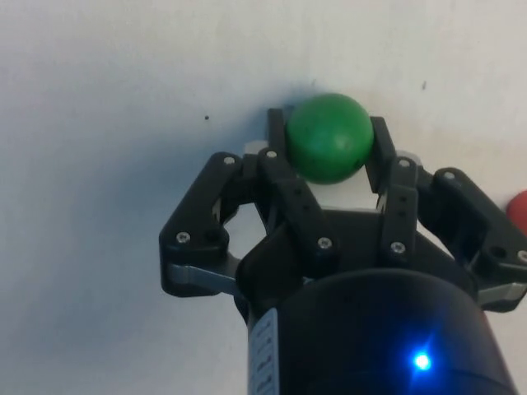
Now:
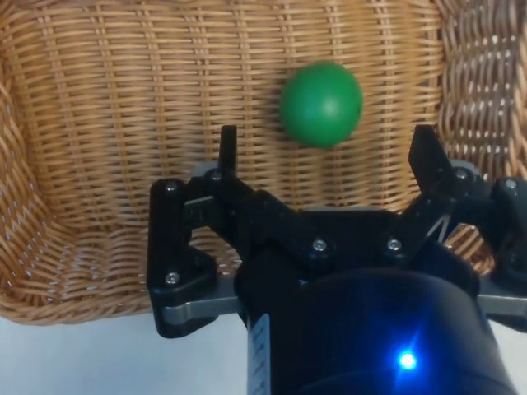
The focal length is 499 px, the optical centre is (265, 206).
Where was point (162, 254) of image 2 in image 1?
moved
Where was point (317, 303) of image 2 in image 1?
on the gripper
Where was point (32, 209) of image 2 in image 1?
out of view
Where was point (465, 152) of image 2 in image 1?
out of view
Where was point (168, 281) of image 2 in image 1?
moved
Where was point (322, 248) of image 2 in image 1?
moved
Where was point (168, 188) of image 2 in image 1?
moved
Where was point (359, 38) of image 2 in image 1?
out of view
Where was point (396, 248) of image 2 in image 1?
moved
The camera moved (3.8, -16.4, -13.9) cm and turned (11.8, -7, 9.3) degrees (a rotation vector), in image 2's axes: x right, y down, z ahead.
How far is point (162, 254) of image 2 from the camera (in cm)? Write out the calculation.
In image 1: it moved, so can't triangulate
Estimated depth ≈ 15.0 cm
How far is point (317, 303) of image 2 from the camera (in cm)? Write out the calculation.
In image 1: it moves with the camera, so can't triangulate
Estimated depth ≈ 11.7 cm
